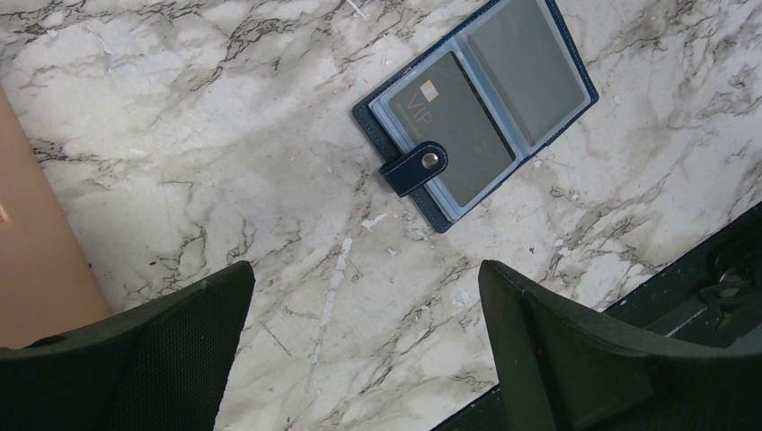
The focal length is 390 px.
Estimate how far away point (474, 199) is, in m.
0.263
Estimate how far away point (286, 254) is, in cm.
24.5
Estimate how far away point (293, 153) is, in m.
0.234
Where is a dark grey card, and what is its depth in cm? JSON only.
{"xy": [438, 105], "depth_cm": 24.2}
